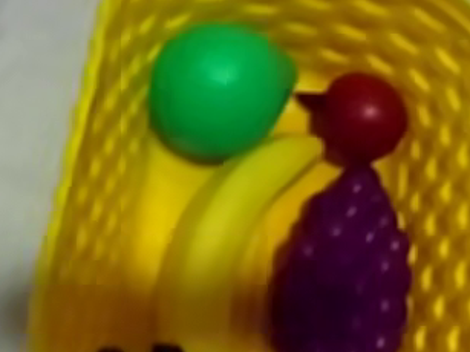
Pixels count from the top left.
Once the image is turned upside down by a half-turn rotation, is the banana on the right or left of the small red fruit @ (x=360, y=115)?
right
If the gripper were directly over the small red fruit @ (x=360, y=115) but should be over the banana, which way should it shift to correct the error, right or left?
left
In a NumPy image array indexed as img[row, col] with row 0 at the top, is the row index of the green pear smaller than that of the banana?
yes
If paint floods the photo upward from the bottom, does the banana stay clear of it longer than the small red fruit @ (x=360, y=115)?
no
